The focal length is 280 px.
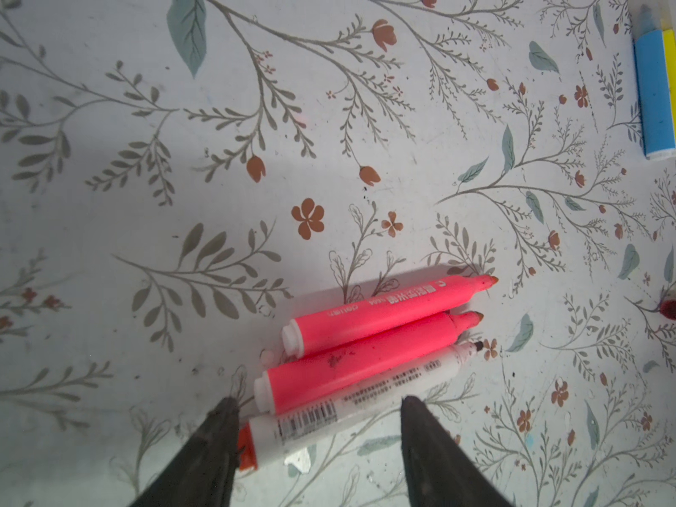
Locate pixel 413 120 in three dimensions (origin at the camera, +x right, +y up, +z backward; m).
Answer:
(0.041, 0.069, -0.159)

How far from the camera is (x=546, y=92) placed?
0.678ft

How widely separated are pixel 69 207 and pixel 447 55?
202 mm

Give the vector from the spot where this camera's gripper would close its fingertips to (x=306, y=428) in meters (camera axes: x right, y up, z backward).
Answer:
(-0.007, -0.015, -0.019)

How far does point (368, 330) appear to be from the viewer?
12.8 cm

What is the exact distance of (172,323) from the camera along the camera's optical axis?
10.9 cm

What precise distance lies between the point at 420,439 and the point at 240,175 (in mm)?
111

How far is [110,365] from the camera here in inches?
3.95

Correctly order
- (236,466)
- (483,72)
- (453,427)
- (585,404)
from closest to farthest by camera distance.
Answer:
1. (236,466)
2. (453,427)
3. (483,72)
4. (585,404)

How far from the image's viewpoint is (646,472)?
227 millimetres

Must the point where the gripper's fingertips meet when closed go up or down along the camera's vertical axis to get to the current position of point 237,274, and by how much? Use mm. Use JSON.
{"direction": "up", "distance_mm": 42}

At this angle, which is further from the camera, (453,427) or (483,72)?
(483,72)

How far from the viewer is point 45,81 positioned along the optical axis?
0.315 feet

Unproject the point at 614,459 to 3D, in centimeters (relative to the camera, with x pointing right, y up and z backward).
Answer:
(19.5, -13.5, -21.3)

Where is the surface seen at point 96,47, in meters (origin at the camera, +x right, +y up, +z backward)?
(-0.092, 0.074, -0.103)

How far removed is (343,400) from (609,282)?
8.93 inches

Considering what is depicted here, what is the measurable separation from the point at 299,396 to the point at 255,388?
18 mm

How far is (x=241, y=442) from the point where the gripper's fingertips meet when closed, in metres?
0.038

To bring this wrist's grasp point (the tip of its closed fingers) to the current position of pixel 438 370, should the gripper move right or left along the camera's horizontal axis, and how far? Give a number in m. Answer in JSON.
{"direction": "right", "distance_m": 0.053}

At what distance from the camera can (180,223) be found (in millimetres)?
111

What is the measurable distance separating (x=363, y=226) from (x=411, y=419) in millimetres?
83

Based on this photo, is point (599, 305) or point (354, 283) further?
point (599, 305)

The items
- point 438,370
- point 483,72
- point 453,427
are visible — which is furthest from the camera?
point 483,72

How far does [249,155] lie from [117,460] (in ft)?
0.395

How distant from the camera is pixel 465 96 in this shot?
176 mm

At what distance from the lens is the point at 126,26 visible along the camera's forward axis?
107 mm

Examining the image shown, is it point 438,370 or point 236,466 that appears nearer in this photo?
point 236,466
